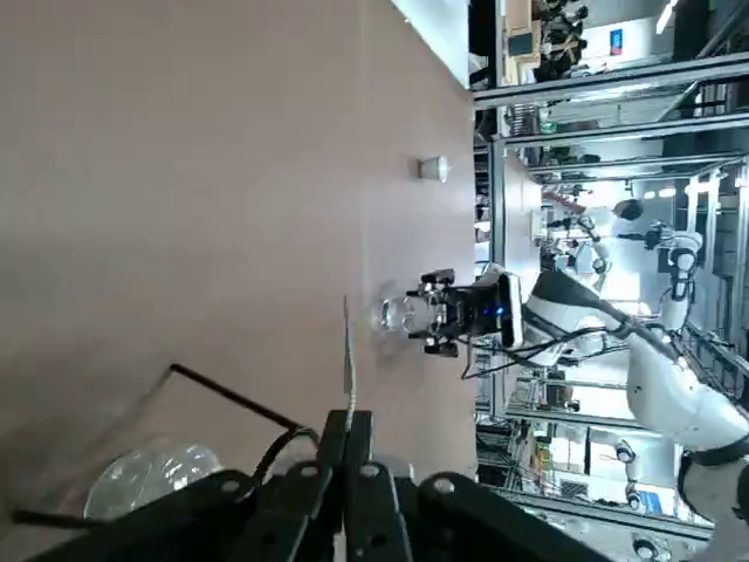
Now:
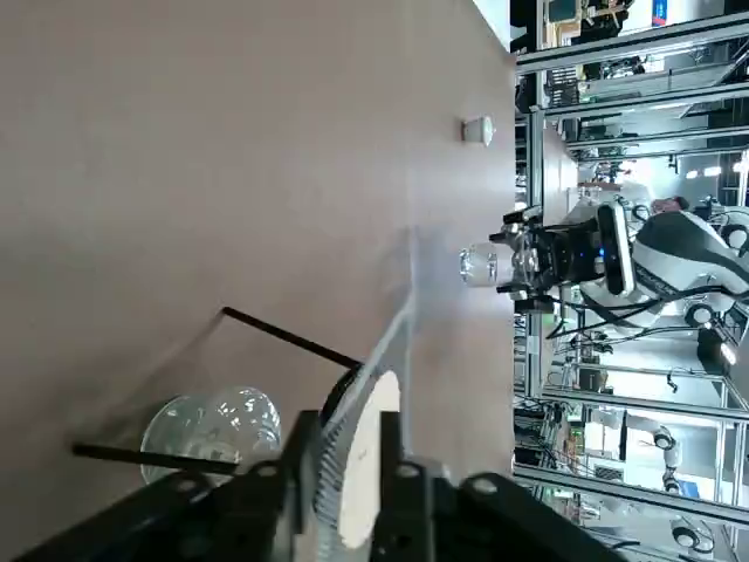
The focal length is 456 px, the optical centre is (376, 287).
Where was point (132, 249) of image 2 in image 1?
[80, 320]
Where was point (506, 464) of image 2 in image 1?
hidden
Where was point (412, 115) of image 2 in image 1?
[366, 160]
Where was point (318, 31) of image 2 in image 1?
[270, 94]
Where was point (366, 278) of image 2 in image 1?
[319, 320]
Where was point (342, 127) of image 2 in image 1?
[293, 180]
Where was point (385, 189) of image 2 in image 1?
[338, 233]
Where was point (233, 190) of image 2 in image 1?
[182, 253]
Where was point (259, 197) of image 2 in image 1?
[208, 256]
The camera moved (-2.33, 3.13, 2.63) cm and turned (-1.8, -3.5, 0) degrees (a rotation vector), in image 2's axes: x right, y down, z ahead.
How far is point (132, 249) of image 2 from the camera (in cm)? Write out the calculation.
Match in image 1: (80, 320)
Lens distortion: small
Corrected for the turn = (80, 320) rotated by (1.8, 3.5, 0) degrees = (119, 305)
Shift in y = 305 − 249 = 56 px
Pixels from centre = 305 − 287 = 18 px
Depth = (focal length × move down − pixels from centre × move ahead) ÷ shift = (456 × 3.13 − 18 × 2.63) ÷ 56 = (1427.28 − 47.34) ÷ 56 = 1379.94 ÷ 56 = 24.6 cm
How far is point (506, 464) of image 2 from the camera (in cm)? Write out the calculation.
Match in image 1: hidden, so can't triangulate
Depth by eye ≈ 129.1 cm
